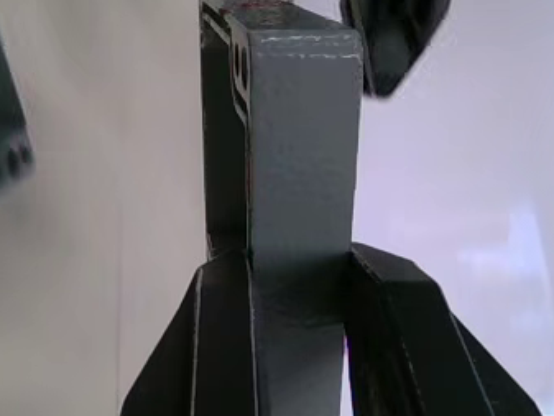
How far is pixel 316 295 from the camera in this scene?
0.311ft

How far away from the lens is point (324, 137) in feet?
0.289

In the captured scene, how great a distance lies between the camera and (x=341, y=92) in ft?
0.285

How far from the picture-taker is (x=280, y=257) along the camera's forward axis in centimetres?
9.3

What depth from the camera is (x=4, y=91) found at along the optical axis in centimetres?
15.1

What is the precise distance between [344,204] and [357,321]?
0.016 meters

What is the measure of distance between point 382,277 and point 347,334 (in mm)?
13

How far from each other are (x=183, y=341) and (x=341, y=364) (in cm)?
3.1

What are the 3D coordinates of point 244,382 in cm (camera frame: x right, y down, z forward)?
(-0.3, 1.8, 6.6)

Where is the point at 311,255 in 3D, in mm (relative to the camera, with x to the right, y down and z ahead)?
(5, 7, 93)

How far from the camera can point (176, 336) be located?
0.256ft

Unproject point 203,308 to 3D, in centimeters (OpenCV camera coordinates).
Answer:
(-0.9, 1.2, 8.0)

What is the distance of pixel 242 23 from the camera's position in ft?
0.295

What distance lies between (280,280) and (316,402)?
0.071ft

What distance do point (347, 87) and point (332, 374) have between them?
0.042 meters

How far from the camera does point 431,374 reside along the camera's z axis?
0.220 ft

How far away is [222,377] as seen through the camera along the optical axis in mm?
67
